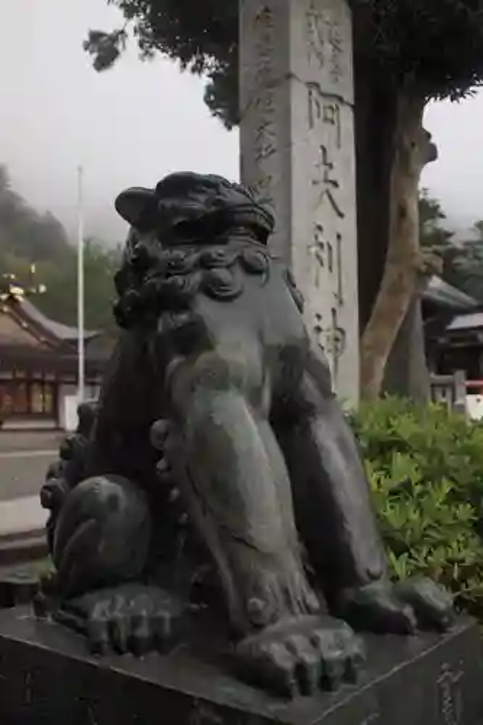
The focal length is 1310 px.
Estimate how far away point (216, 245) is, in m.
2.740
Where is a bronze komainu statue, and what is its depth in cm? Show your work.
Pixel: (221, 460)
Endpoints: (160, 181), (269, 686)
Size in pixels = √((269 − 160)² + (686 − 181)²) = 517 px
True size ≈ 104.1 cm
Depth = focal length × true size ÷ size in pixels = 1310 × 104.1 ÷ 517 = 263.8 cm
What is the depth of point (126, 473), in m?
2.819
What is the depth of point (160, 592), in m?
2.636
